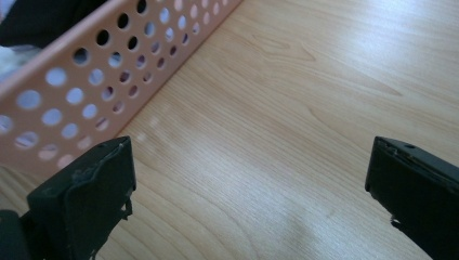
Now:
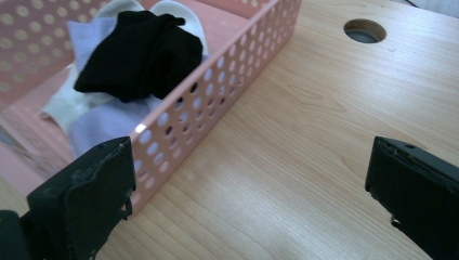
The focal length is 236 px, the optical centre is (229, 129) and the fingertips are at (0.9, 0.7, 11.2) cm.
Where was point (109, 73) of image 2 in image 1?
[34, 19]
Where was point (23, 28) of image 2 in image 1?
out of view
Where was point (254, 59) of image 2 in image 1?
[211, 2]
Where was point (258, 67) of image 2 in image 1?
[217, 15]
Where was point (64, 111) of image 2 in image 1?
out of view
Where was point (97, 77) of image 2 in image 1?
[20, 25]
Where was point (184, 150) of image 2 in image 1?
[130, 107]
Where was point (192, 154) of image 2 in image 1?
[141, 112]
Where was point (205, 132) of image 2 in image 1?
[156, 88]
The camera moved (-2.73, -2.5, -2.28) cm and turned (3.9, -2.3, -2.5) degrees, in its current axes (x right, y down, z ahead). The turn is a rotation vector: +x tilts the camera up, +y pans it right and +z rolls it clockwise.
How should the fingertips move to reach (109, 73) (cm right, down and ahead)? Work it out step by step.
Same point in image 1: (34, 19)
Lens distortion: small
Without the rotation = (34, 19) rotated by (-3.9, 2.3, 2.5) degrees = (59, 33)
Disparity in x = 59 - 109 = -50 px
Pixels from centre = 59 - 229 = -170 px
Depth = (focal length × move right - pixels from centre × move ahead) / disparity = (236 × (-2.73) - (-170) × (-2.28)) / (-50) = (-644.28 - 387.6) / (-50) = -1031.88 / (-50) = 20.6 cm
Right of the camera = (x - centre x) × depth / focal length = (109 - 229) × 20.6 / 236 = -10.5 cm
Down from the camera = (y - centre y) × depth / focal length = (73 - 129) × 20.6 / 236 = -4.9 cm
Offset = (right, down, depth) - fingertips = (-10.5, -4.9, 20.6) - (0.9, 0.7, 11.2) = (-11.4, -5.6, 9.4) cm
Would the fingertips close on that exact spot? no
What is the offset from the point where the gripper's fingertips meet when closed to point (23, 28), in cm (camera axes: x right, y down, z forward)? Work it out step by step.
Same point in image 1: out of view, so can't triangulate
Depth by eye ≈ 22.3 cm
Right of the camera = (x - centre x) × depth / focal length = (23 - 229) × 22.3 / 236 = -19.5 cm
Down from the camera = (y - centre y) × depth / focal length = (28 - 129) × 22.3 / 236 = -9.5 cm
Offset = (right, down, depth) - fingertips = (-19.5, -9.5, 22.3) - (0.9, 0.7, 11.2) = (-20.4, -10.2, 11.1) cm
Would the fingertips close on that exact spot? no
